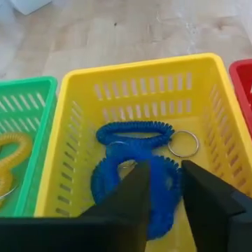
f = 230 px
L/R offset to the green basket at pixel (21,96) from the tips? No need to be exact.
My estimate is 4 inches to the left.
How far in front of the end effector tip, along its axis, is the green basket at pixel (21,96)? No need to be exact.
3 inches from the fingertips.
In this wrist-cam shot, should you move up or down to point straight at the green basket at pixel (21,96)?
It's up.
